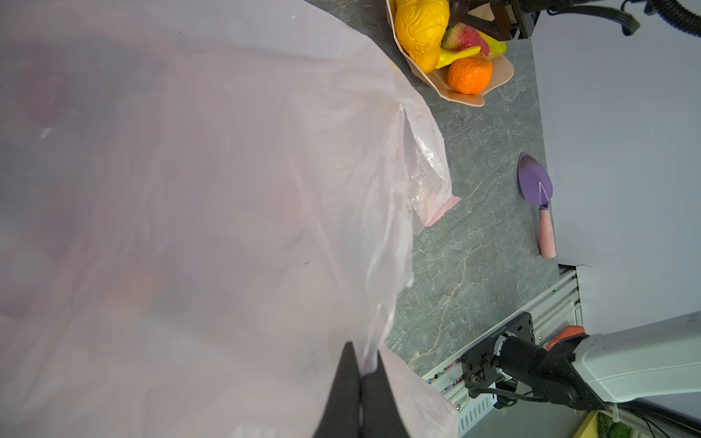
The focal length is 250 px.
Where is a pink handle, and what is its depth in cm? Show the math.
Location: (548, 253)
Edge pixels: (544, 209), (548, 258)
Size in the image = √((548 − 544)² + (258 − 209)²) = 49 px
Physical size ≈ 10.0 cm
Depth = focal length × physical size / size in the image = 250 × 10.0 / 49 = 51.0 cm
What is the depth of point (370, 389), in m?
0.070
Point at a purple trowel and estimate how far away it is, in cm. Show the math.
Location: (534, 180)
Edge pixels: (526, 154), (555, 248)
Size in the image = √((555 − 526)² + (248 − 154)²) = 98 px
Physical size ≈ 19.9 cm
Depth = focal length × physical size / size in the image = 250 × 19.9 / 98 = 50.8 cm
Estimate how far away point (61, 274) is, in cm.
18.5
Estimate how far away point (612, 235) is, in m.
0.529
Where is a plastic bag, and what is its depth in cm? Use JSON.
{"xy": [144, 165], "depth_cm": 21.3}
